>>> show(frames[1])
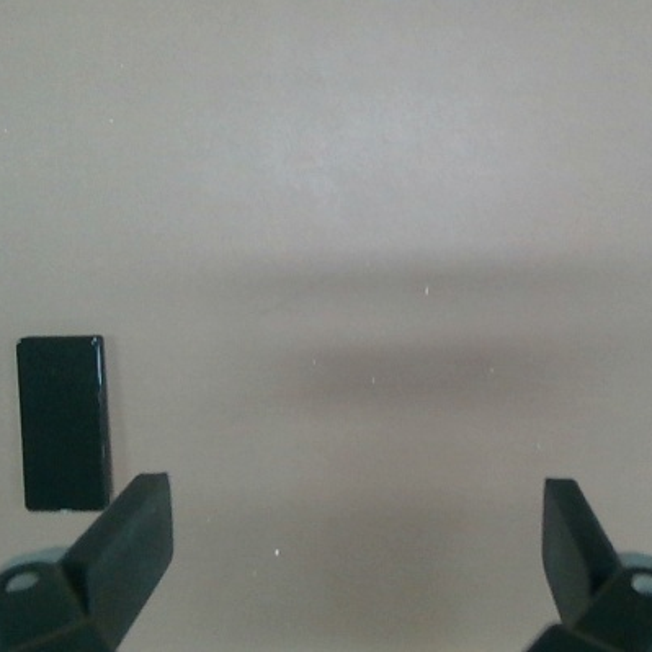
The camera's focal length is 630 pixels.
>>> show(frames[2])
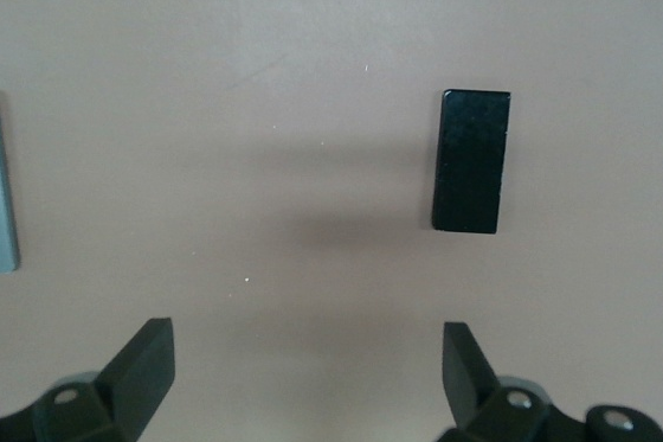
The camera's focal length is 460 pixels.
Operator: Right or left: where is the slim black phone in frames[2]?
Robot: Right.
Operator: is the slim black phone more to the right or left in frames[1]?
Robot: Left.
